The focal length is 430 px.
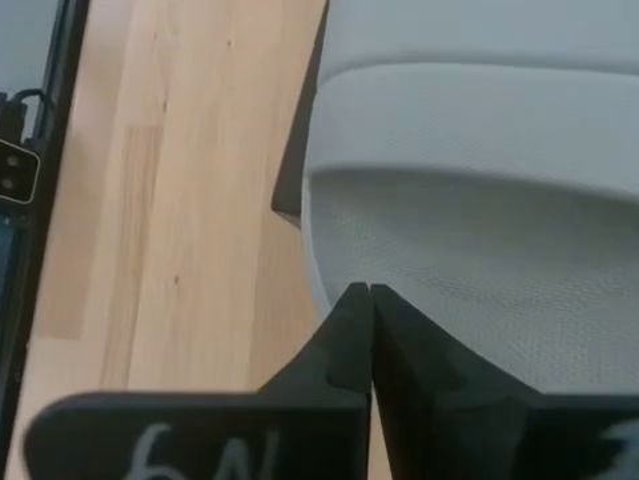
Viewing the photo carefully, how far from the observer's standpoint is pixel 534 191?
0.098 meters

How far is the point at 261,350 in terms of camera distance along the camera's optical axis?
0.312 metres

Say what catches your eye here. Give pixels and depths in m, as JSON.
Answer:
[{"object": "open footbed", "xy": [439, 288], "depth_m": 0.111}]

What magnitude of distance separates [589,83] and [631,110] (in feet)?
0.033

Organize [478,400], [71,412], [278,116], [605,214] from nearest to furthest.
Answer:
[71,412], [478,400], [605,214], [278,116]

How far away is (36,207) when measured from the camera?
1.177ft

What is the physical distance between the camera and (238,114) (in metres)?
0.344

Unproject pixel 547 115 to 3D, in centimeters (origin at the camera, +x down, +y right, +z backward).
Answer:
(-2.7, 4.9, -9.2)

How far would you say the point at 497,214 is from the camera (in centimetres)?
10.5

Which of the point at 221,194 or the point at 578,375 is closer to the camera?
the point at 578,375

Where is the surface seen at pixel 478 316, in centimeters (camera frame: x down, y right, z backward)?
(1.9, 4.0, -10.8)

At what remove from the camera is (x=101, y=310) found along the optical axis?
0.344 metres

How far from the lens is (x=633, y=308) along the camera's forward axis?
10.0 cm

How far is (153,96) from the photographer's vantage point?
36.2 centimetres

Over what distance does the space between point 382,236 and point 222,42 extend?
30.7cm

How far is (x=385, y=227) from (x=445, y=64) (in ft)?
0.137

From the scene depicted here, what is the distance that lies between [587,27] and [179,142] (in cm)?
31.3

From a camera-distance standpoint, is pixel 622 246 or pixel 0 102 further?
pixel 0 102
